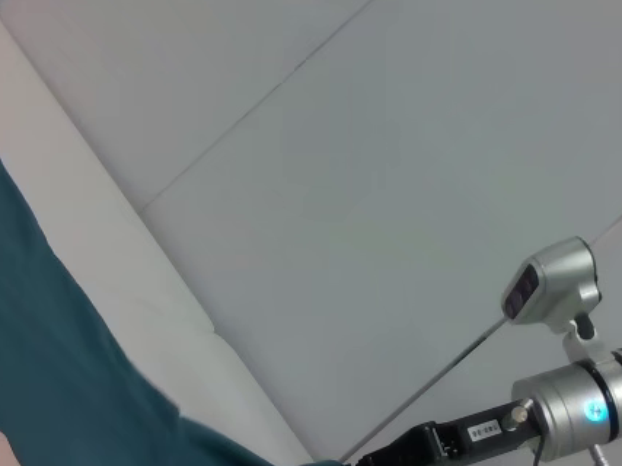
If I drew a straight line from the spot at (388, 56) to the spot at (233, 166), how long would it be?
A. 21.3 cm
B. 33.0 cm
A
The spot at (341, 396) — depth?
A. 144.6 cm
B. 57.8 cm
C. 91.4 cm
C
What's the straight distance from the spot at (337, 19) over to the spot at (418, 291)?
A. 32.7 cm
B. 18.2 cm
A
